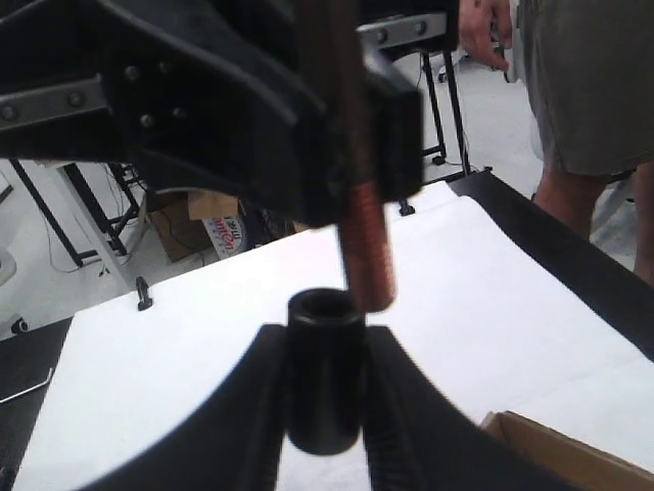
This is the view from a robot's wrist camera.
Looking at this photo, what's the depth of pixel (413, 395)? -> 8.6 centimeters
Please tell me whether pixel (31, 220) or pixel (255, 355) is farther from the camera. -> pixel (31, 220)
Of pixel (232, 55) and pixel (90, 113), is the latter farther from the camera? -> yes
How far apart are pixel (255, 355) and pixel (360, 335) in real space, point to point? -> 2.2 centimeters
I need to know which of pixel (89, 453) and pixel (360, 335) is farther from the camera. -> pixel (89, 453)
Calculate the distance from pixel (31, 220) to pixel (232, 55). -> 387.9 centimeters
